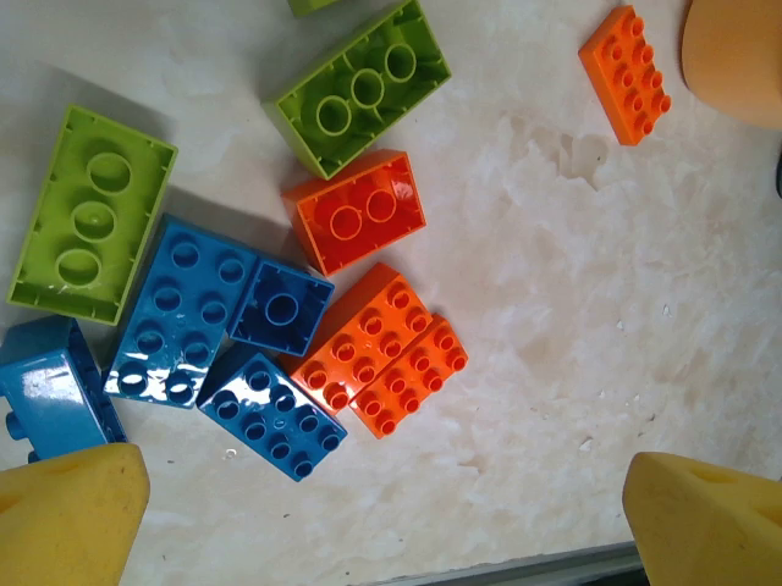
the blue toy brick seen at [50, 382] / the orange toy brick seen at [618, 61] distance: 27.2cm
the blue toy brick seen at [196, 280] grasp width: 3.1cm
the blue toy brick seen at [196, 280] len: 6.4cm
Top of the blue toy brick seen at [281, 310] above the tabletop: 2.2cm
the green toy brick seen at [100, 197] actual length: 6.2cm
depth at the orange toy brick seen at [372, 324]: 20.5cm
